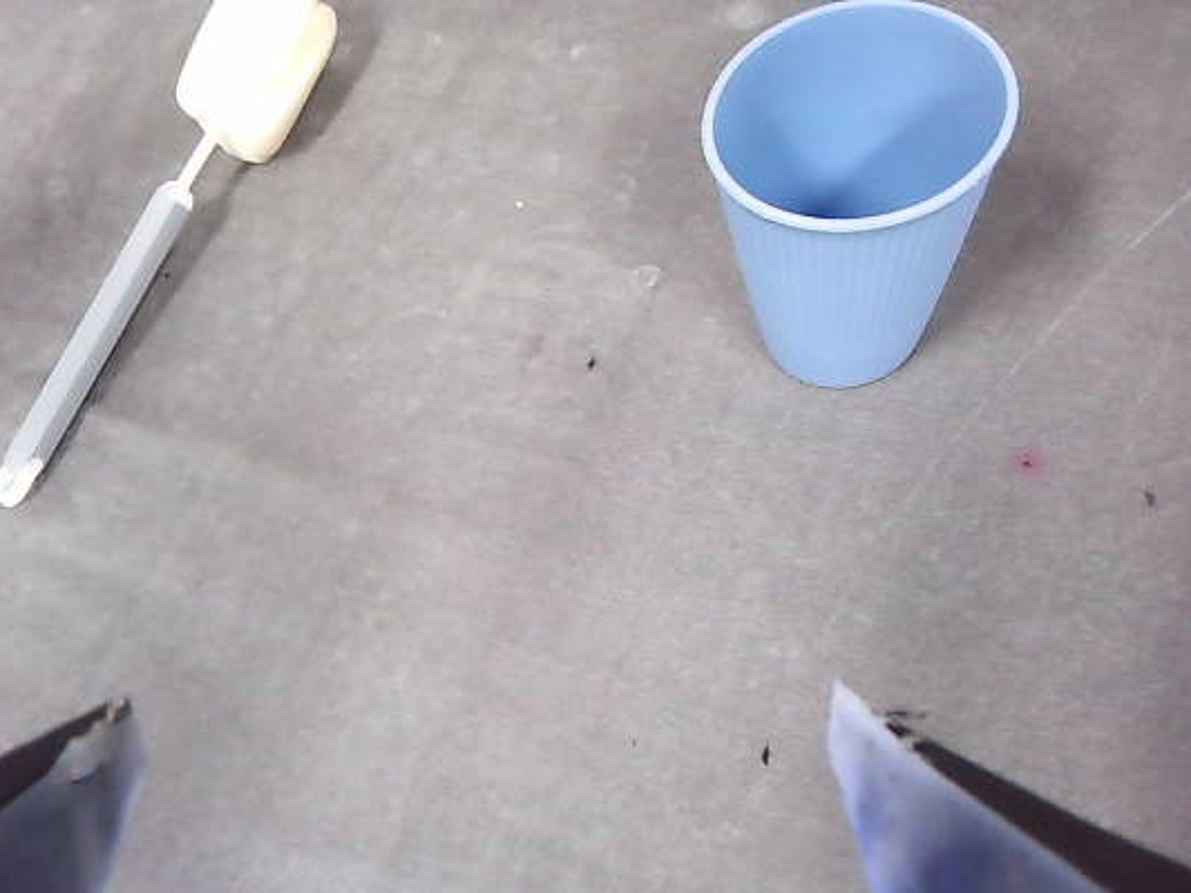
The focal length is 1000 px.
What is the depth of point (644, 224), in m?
0.418
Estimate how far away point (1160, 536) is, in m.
0.322
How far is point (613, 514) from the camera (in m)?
0.372
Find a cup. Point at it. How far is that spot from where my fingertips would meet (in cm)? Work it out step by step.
Where the fingertips would meet: at (495, 726), depth ≈ 13.4 cm
Cup: at (859, 128), depth ≈ 33.3 cm
Forward = object depth - fingertip depth = 33.3 - 13.4 = 19.9 cm
Right of the fingertips ≈ 12.0 cm
Down from the fingertips ≈ -15.9 cm
Straight-line distance = sqrt(forward^2 + right^2 + down^2) = sqrt(19.9^2 + 12.0^2 + (-15.9)^2) = 28.2 cm
